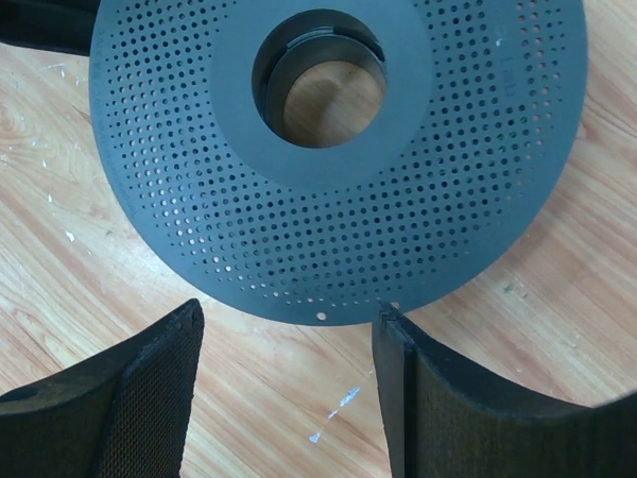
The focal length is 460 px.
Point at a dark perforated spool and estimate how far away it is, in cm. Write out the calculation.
Position in the image: (388, 233)
Opposite edges: (103, 162), (565, 162)
Apparent span = 565 − 103 = 462 px
Actual span ≈ 18.7 cm
Depth = focal length × actual span / apparent span = 460 × 18.7 / 462 = 18.6 cm
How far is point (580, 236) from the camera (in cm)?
23.1
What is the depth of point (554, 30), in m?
0.17
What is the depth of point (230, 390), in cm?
26.8
